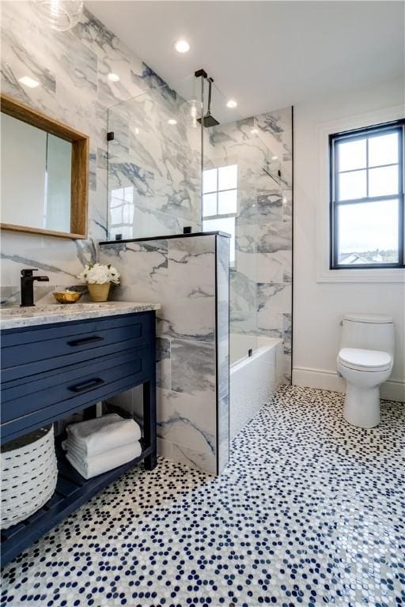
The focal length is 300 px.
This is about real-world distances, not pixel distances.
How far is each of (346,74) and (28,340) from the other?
10.3 feet

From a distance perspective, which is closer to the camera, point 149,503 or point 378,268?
point 149,503

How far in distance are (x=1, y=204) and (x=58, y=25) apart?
91cm

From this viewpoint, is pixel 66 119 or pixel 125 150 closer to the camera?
pixel 66 119

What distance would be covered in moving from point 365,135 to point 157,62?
193 centimetres

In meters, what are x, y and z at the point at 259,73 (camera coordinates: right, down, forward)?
(0.48, -1.94, 2.53)

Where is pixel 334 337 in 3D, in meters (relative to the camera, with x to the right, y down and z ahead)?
(1.26, 0.33, 2.85)

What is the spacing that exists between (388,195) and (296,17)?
1.56 metres

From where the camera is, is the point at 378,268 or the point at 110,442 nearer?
the point at 110,442

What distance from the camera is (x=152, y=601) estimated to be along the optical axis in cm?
98

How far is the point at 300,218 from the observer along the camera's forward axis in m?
2.98

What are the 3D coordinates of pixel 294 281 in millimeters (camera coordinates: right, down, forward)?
(930, -220, 3021)

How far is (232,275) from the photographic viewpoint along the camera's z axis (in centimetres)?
215

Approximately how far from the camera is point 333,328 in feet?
9.37

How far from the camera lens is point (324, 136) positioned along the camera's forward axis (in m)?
2.84

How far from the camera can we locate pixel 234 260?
2326 millimetres

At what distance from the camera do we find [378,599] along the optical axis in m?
0.99

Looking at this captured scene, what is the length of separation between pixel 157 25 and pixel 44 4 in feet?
3.17

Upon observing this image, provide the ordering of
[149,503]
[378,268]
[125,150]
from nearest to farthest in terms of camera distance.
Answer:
1. [149,503]
2. [125,150]
3. [378,268]

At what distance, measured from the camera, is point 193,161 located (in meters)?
2.25

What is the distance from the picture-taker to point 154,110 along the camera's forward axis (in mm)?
2439

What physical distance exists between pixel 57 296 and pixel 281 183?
7.94 feet

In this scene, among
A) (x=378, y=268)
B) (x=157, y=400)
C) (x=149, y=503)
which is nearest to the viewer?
(x=149, y=503)
